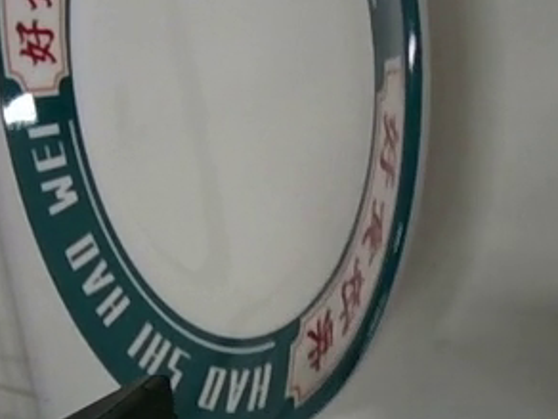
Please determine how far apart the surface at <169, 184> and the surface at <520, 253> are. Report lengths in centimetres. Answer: approx. 13 centimetres
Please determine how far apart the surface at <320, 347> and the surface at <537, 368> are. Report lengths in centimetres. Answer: approx. 5 centimetres
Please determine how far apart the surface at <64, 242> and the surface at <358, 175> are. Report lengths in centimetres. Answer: approx. 14 centimetres
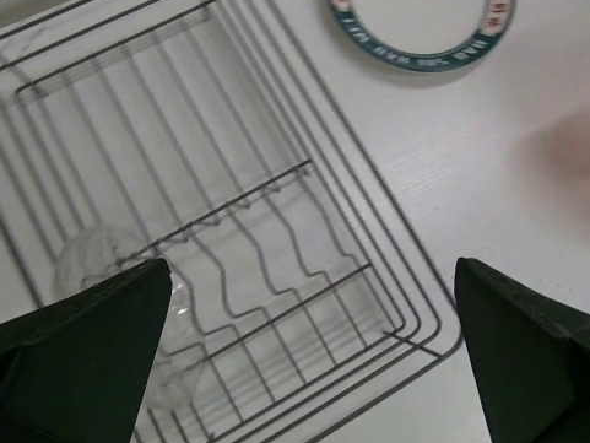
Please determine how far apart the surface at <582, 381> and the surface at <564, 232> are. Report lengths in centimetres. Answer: approx. 44 centimetres
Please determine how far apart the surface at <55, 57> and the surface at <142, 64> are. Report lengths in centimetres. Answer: approx. 8 centimetres
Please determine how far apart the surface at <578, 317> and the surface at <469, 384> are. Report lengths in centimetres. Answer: approx. 37 centimetres
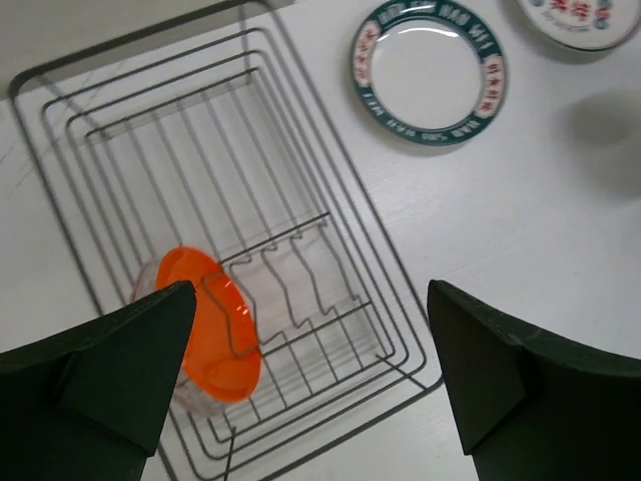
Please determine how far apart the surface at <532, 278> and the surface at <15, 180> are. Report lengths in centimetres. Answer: approx. 61 centimetres
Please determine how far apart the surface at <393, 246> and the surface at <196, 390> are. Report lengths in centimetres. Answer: approx. 27 centimetres
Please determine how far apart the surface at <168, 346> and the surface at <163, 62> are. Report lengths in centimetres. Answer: approx. 44 centimetres
